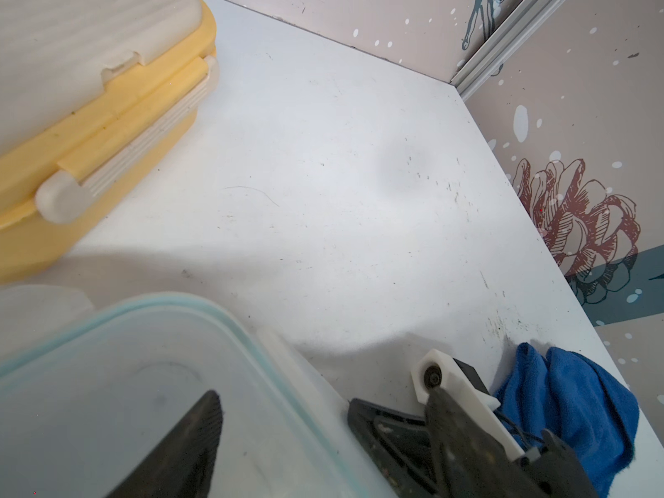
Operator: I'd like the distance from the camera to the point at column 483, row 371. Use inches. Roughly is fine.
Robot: Depth: 11 inches.
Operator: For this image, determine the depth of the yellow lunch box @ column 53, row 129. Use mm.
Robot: I'd estimate 101 millimetres.
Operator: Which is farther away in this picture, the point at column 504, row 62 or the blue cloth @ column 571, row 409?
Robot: The point at column 504, row 62, it's more distant.
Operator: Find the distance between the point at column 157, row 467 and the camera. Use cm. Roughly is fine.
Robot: It's about 6 centimetres away.
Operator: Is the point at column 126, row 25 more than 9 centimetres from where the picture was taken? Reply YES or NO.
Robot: YES.
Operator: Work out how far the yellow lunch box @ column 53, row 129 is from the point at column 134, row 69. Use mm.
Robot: Roughly 45 millimetres in a straight line.
